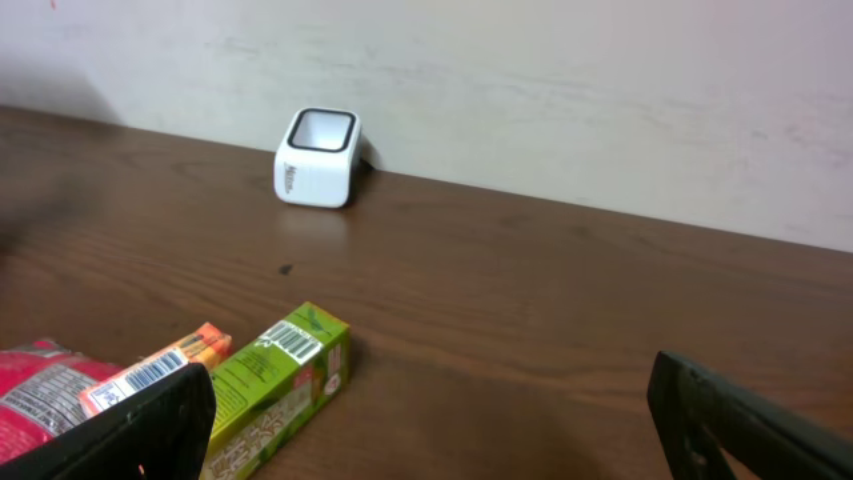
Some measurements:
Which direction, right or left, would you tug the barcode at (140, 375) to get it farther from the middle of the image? left
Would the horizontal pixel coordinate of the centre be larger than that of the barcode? yes
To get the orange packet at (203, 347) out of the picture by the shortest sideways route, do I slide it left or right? left
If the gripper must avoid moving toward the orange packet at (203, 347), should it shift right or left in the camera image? right
